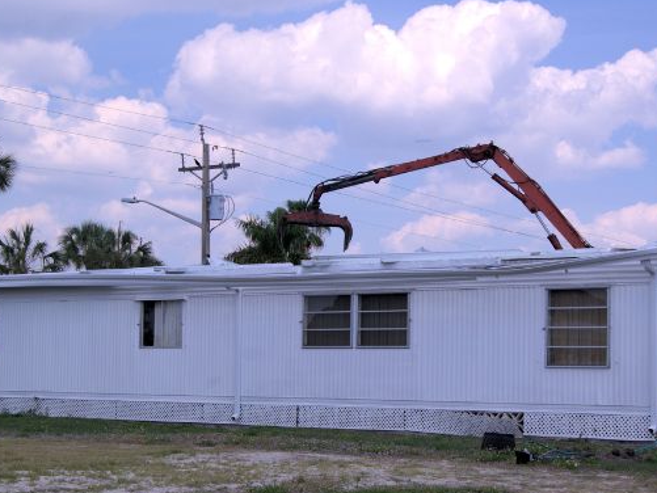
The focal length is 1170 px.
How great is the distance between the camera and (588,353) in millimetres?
19464

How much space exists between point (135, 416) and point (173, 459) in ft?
27.6

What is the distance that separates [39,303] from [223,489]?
14.0 m

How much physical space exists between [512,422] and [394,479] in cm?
650

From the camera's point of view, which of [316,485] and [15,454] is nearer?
[316,485]

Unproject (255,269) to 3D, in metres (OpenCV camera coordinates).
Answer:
(-1.45, 0.45, 23.11)

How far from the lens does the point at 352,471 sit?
14796 millimetres

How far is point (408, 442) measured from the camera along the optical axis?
1923cm

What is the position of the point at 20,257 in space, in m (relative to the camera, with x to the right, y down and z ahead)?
(-12.13, 0.44, 46.60)

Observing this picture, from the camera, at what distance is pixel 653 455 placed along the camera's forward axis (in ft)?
57.0

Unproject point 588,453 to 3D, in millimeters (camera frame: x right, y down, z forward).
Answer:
(3877, 3086, 17291)

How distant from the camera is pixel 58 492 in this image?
12.5 m

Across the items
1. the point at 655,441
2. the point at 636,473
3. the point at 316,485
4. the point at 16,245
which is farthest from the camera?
the point at 16,245

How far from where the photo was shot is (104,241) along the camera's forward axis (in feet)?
157

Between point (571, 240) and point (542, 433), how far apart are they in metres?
6.00

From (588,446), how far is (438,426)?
3.31 metres

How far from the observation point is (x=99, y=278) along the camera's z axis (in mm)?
24256

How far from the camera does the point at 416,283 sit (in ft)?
69.4

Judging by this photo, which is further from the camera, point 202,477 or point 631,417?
point 631,417

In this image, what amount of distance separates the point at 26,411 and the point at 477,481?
14379 mm

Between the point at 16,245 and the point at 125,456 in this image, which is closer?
the point at 125,456

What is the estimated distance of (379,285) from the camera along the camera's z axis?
2148 centimetres

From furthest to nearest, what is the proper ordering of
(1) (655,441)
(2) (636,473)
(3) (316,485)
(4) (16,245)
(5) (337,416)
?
(4) (16,245)
(5) (337,416)
(1) (655,441)
(2) (636,473)
(3) (316,485)
